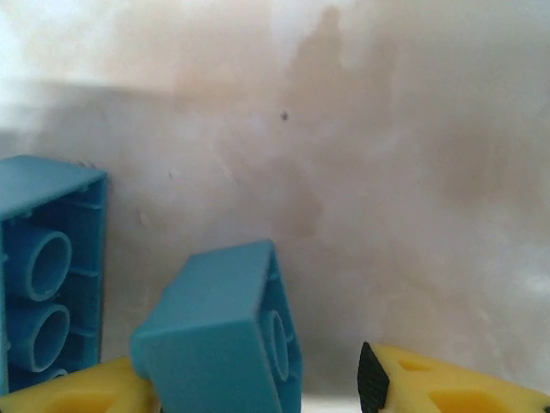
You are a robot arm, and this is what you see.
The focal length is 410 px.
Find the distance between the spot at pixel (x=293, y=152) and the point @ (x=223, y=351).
Approx. 1.6 inches.
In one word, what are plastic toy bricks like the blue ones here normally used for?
Building
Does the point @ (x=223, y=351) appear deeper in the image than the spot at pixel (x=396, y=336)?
No.
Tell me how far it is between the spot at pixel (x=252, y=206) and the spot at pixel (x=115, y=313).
Approx. 1.7 inches.
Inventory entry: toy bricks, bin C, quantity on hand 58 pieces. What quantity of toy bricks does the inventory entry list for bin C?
The entry lists 58 pieces.
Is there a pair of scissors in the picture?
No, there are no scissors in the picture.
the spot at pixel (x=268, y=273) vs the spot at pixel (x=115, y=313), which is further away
The spot at pixel (x=115, y=313).
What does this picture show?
It shows two blue plastic toy bricks lying on a pale, blotchy surface, with the yellow fingers of a gripper at the bottom edge.
